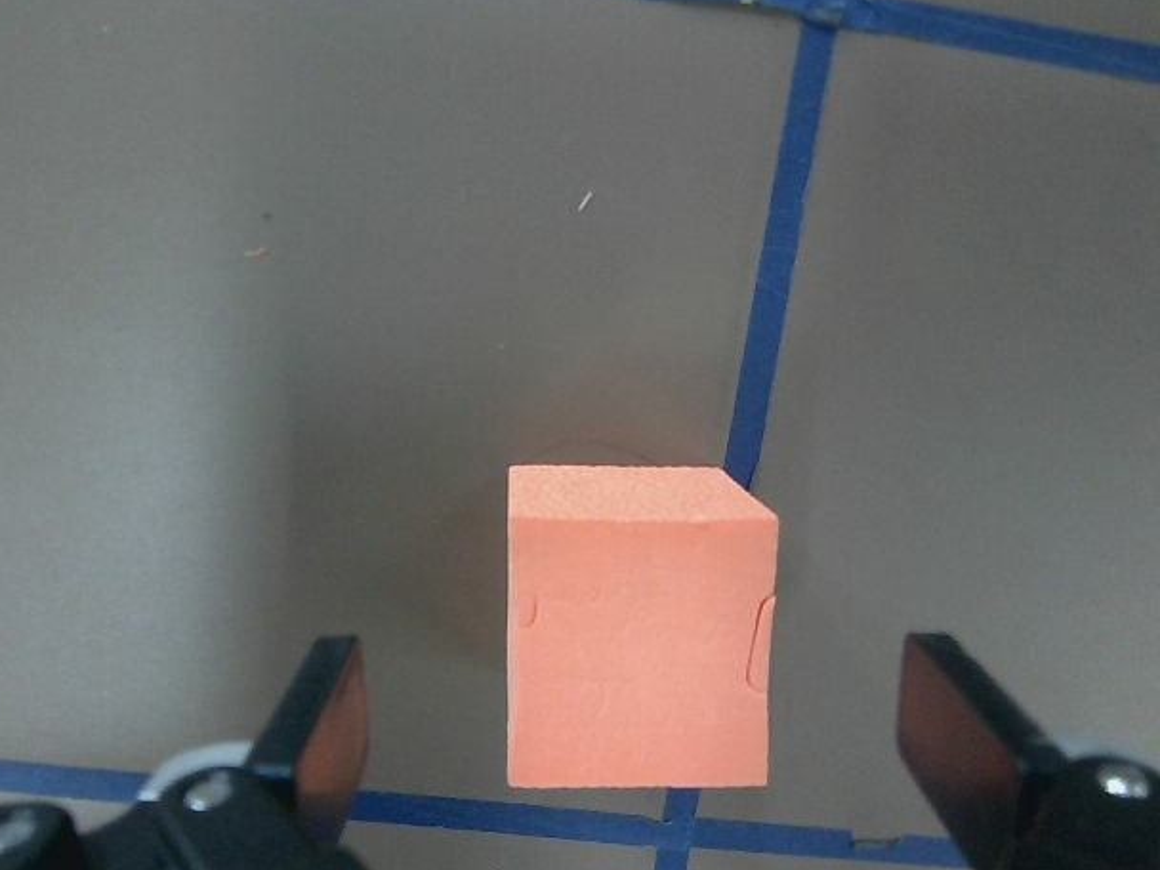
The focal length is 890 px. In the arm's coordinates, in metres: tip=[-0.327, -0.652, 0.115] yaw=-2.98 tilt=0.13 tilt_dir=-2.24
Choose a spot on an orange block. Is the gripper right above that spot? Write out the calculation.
Orange block: pixel (640, 588)
Where the gripper would land: (605, 600)
Gap right in the image ~ 0.008 m
Gap up in the image ~ 0.003 m
Image right, in the arm's axes = (cos(yaw), sin(yaw)) = (cos(-2.98), sin(-2.98)) = (-0.987, -0.161)
Image up, in the arm's axes = (-sin(yaw), cos(yaw)) = (0.161, -0.987)
Move = gap right * image right + gap up * image up = 0.008 * (-0.987, -0.161) + 0.003 * (0.161, -0.987) = (-0.007, -0.004) m
Target = tip + move = (-0.327, -0.652) + (-0.007, -0.004) = (-0.334, -0.656) m
Length of the move = sqrt((-0.007)**2 + (-0.004)**2) = 0.008 m
Lined up (within 0.02 m)? 0.008 < 0.02, so yes
